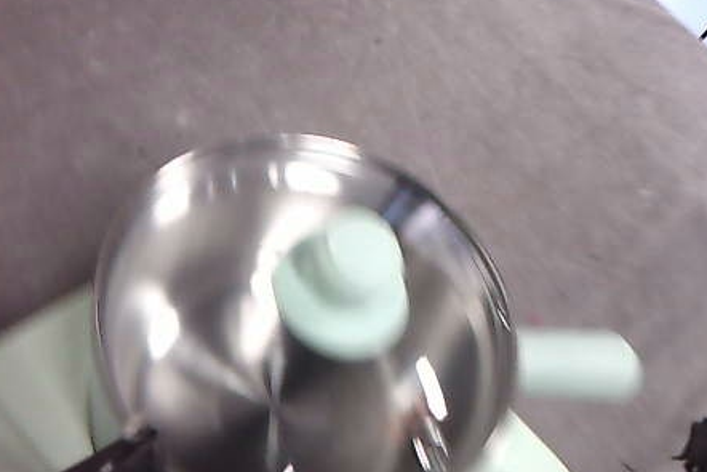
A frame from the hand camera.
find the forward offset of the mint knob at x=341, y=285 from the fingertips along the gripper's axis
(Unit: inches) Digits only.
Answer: 4.6
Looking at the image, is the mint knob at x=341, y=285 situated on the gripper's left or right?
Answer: left
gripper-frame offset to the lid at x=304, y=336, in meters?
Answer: left: 0.043, down: 0.036, forward: 0.118
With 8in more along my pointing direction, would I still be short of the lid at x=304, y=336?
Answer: No
